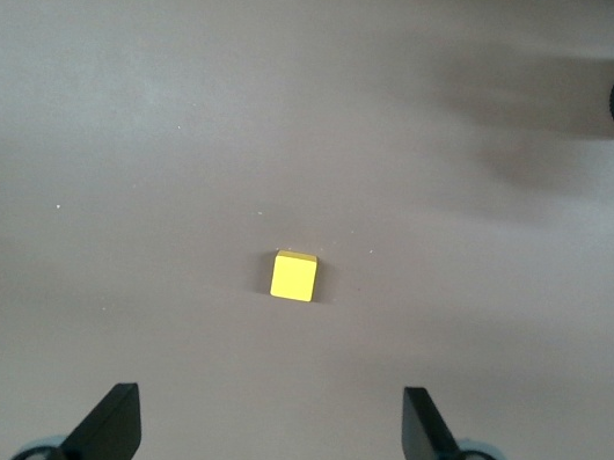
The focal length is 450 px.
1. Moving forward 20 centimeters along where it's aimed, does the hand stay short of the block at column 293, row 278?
Yep.
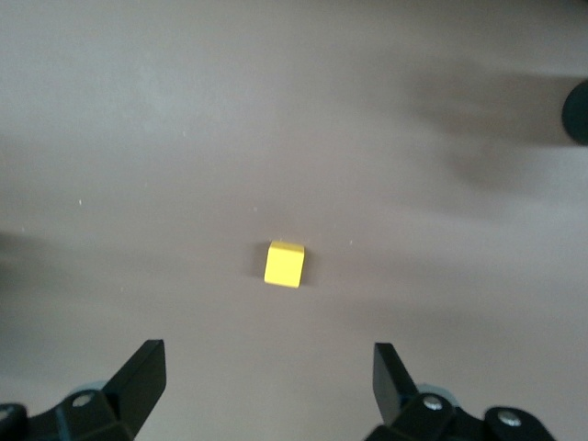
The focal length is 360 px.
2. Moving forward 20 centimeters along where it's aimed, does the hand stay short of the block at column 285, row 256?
Yep.
